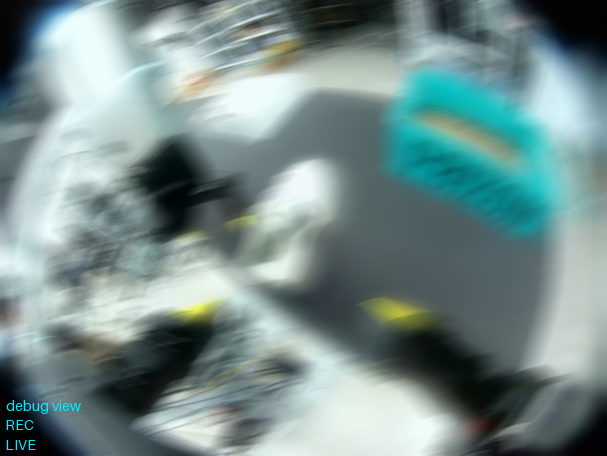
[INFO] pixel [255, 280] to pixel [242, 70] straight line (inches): 176
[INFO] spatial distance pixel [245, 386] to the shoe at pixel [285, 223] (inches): 43
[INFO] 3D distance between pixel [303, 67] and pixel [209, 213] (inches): 121
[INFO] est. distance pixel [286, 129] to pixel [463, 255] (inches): 24
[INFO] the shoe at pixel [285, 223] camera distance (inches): 14
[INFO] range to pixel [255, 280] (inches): 17
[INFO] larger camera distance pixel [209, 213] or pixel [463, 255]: pixel [209, 213]
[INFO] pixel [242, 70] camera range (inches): 122
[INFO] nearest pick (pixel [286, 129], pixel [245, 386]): pixel [286, 129]
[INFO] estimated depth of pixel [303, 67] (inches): 92
